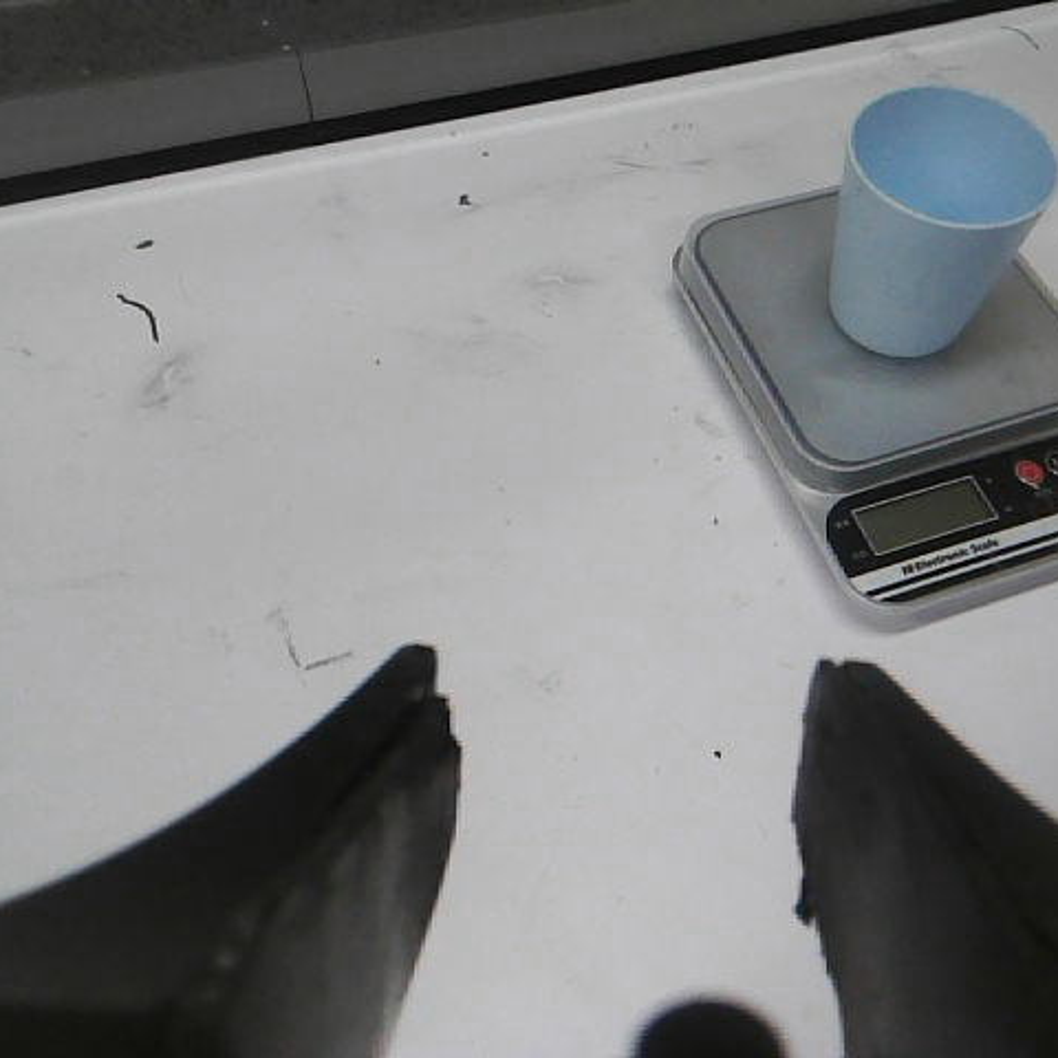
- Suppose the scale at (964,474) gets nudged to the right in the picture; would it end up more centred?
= no
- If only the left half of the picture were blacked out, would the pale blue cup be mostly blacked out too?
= no
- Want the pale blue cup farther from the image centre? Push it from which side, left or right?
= left
